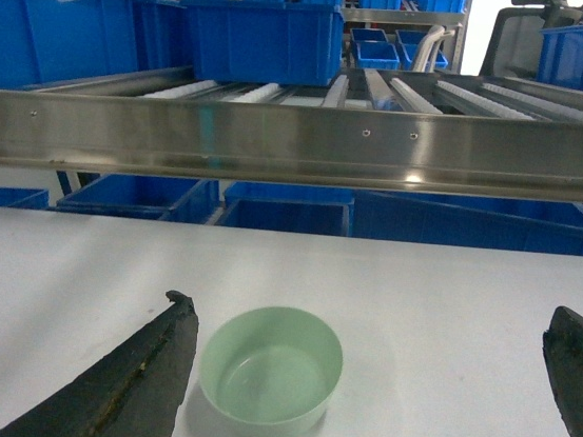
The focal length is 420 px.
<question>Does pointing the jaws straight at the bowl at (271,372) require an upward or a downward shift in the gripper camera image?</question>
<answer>down</answer>
